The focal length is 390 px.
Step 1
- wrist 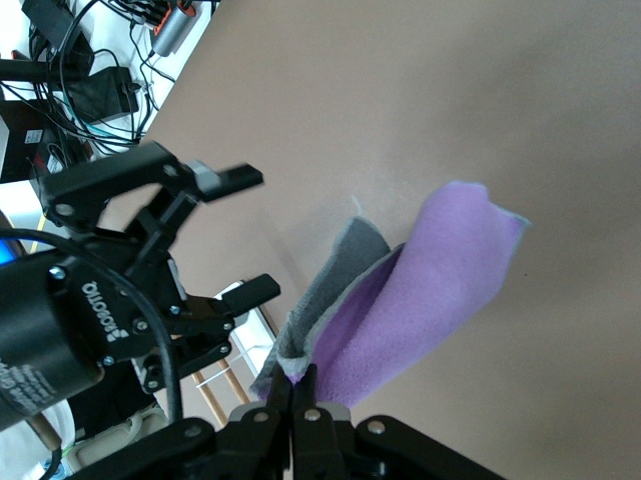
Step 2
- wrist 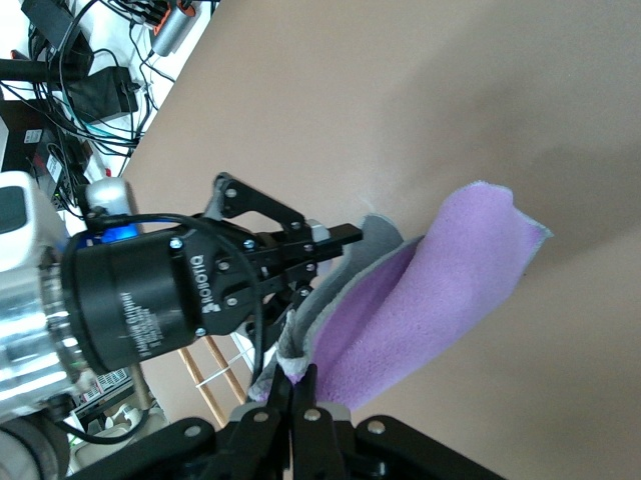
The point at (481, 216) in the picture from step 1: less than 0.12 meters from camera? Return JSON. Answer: {"estimate": false}
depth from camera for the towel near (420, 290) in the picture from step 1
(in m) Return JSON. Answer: {"estimate_m": 0.177}
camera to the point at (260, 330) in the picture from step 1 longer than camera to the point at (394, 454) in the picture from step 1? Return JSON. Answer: {"estimate": true}
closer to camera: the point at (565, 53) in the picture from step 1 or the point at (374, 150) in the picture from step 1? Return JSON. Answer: {"estimate": "point at (565, 53) in the picture from step 1"}
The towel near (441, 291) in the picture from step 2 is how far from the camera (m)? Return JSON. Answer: {"estimate_m": 0.183}
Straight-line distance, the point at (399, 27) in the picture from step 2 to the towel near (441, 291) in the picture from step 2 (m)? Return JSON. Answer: {"estimate_m": 0.337}
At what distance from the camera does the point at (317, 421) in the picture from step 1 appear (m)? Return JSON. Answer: {"estimate_m": 0.113}
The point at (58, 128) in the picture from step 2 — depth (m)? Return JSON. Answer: {"estimate_m": 0.840}
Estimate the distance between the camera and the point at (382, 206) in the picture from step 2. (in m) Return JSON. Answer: {"estimate_m": 0.481}
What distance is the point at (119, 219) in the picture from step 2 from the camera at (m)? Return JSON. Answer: {"estimate_m": 0.219}
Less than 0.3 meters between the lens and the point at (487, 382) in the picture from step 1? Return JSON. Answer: {"estimate": false}
